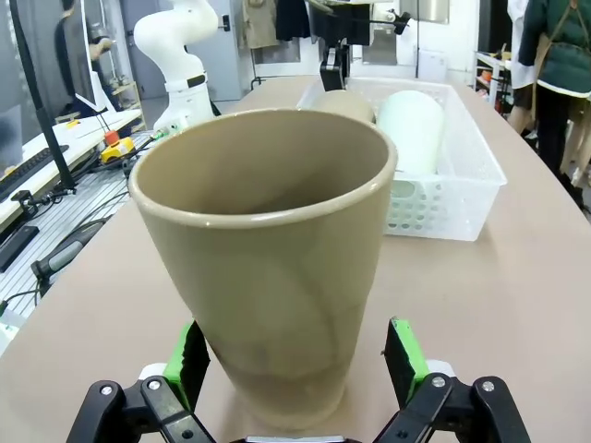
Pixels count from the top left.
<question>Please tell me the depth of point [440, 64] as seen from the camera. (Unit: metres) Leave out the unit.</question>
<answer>3.092</answer>
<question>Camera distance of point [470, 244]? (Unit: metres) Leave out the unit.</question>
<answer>0.292</answer>
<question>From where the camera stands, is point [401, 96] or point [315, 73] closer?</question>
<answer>point [401, 96]</answer>
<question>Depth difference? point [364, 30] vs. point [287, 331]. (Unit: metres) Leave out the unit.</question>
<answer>0.270</answer>
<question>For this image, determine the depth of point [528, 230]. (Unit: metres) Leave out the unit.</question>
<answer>0.300</answer>
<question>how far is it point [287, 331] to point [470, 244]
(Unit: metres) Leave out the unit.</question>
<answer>0.257</answer>
